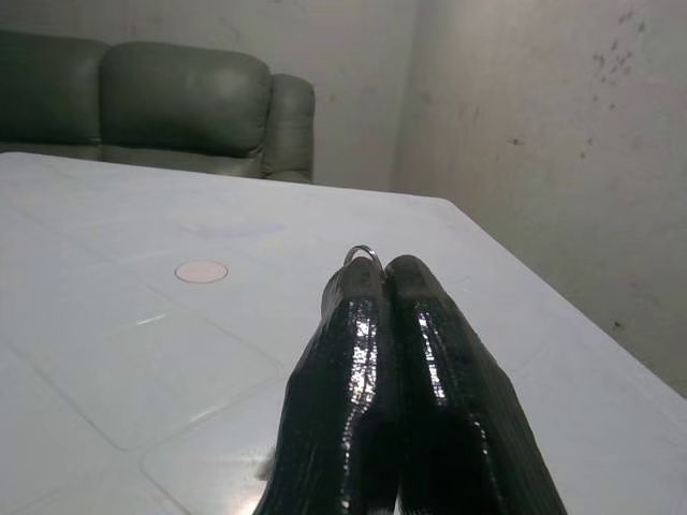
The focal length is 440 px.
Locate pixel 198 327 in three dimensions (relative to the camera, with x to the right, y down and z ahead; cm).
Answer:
(-11.2, 5.8, 33.4)

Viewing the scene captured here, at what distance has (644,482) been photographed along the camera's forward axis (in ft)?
0.806

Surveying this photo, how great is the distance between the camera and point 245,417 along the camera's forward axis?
0.256 metres

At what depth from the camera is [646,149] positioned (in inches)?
22.74

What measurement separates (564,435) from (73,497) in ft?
0.897

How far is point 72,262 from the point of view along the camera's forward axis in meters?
0.400

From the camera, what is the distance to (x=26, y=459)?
0.696 feet

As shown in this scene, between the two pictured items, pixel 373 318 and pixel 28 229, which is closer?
pixel 373 318

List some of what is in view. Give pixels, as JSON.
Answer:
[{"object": "silver key ring", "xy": [362, 254]}]

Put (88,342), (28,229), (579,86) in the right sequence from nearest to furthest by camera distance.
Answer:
1. (88,342)
2. (28,229)
3. (579,86)

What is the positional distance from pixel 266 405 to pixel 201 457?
52 millimetres

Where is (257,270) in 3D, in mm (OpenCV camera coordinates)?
(-87, 19, 436)

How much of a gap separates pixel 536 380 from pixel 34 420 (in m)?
0.325

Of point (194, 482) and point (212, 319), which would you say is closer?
point (194, 482)

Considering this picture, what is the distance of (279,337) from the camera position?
0.336m

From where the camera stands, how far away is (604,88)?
2.168 ft

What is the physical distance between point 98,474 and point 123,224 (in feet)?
1.151

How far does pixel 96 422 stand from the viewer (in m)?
0.238
